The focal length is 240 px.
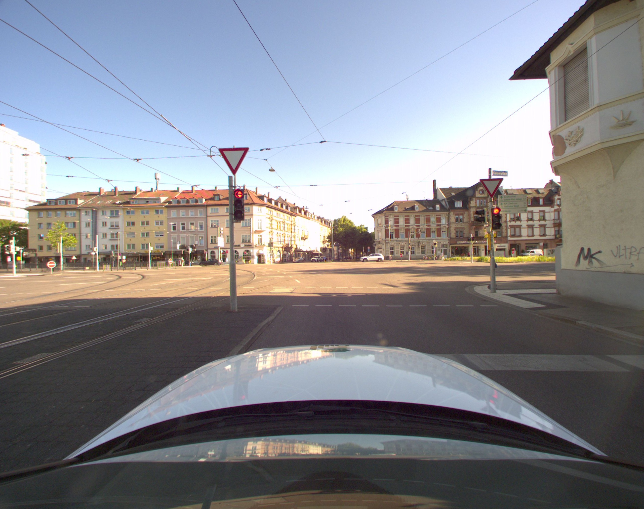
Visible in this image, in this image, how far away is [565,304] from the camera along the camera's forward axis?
654cm

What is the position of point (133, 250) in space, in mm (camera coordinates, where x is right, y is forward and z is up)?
(-46727, 58426, 560)

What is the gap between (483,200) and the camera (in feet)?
186

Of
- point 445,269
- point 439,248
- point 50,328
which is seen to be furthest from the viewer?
point 439,248

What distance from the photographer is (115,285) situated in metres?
13.2

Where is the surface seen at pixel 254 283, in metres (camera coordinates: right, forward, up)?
(-3.76, 12.49, -1.54)

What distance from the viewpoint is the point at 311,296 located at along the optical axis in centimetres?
849

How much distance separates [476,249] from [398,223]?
23.8 meters

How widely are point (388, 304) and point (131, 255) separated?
69.1 metres

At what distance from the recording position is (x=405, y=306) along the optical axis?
6.95 meters

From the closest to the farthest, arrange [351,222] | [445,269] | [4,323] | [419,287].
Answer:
[4,323] < [419,287] < [445,269] < [351,222]

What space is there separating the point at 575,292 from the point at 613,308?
1328 millimetres

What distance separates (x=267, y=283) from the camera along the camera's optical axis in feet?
40.4

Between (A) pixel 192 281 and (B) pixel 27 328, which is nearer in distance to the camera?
(B) pixel 27 328

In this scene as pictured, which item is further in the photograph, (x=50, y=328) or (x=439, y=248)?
(x=439, y=248)

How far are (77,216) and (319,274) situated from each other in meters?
73.8

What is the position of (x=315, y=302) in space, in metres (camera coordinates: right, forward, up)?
(-0.33, 7.50, -1.53)

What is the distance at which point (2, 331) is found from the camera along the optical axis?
4761 millimetres

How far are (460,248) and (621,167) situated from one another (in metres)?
56.8

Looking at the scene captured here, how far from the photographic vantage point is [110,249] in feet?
195

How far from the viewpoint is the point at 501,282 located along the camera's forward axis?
1110 centimetres

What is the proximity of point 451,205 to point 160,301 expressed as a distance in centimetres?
6247

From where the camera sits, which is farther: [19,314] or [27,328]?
[19,314]
